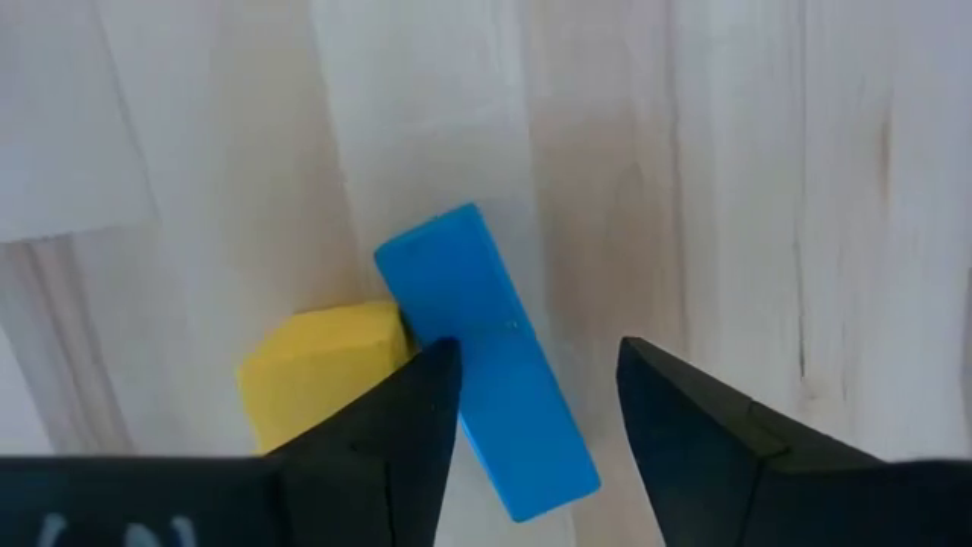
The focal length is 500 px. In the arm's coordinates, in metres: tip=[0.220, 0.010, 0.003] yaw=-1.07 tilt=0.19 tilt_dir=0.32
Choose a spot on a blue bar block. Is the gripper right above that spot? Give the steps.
Blue bar block: pixel (483, 360)
Spot straight below the gripper: (541, 361)
Offset right in the picture ≈ -0.013 m
Offset up in the picture ≈ 0.000 m
Picture right, in the arm's axes = (cos(yaw), sin(yaw)) = (cos(-1.07), sin(-1.07)) = (0.480, -0.877)
Picture up, in the arm's axes = (-sin(yaw), cos(yaw)) = (0.877, 0.480)
Move = offset right × picture right + offset up × picture up = -0.013 × (0.480, -0.877) + 0.000 × (0.877, 0.480) = (-0.006, 0.011) m
New position = tip + move = (0.220, 0.010) + (-0.006, 0.011) = (0.214, 0.021) m
Length of the move = √((-0.006)² + 0.011²) = 0.013 m
Lined up (within 0.02 m)? 0.013 < 0.02, so yes
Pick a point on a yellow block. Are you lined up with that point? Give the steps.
Yellow block: pixel (321, 386)
Spot straight below the gripper: (541, 361)
Offset right in the picture ≈ -0.043 m
Offset up in the picture ≈ 0.000 m
Picture right, in the arm's axes = (cos(yaw), sin(yaw)) = (cos(-1.07), sin(-1.07)) = (0.480, -0.877)
Picture up, in the arm's axes = (-sin(yaw), cos(yaw)) = (0.877, 0.480)
Move = offset right × picture right + offset up × picture up = -0.043 × (0.480, -0.877) + 0.000 × (0.877, 0.480) = (-0.021, 0.038) m
New position = tip + move = (0.220, 0.010) + (-0.021, 0.038) = (0.199, 0.048) m
Length of the move = √((-0.021)² + 0.038²) = 0.043 m
Lined up (within 0.02 m)? 0.043 ≥ 0.02, so no
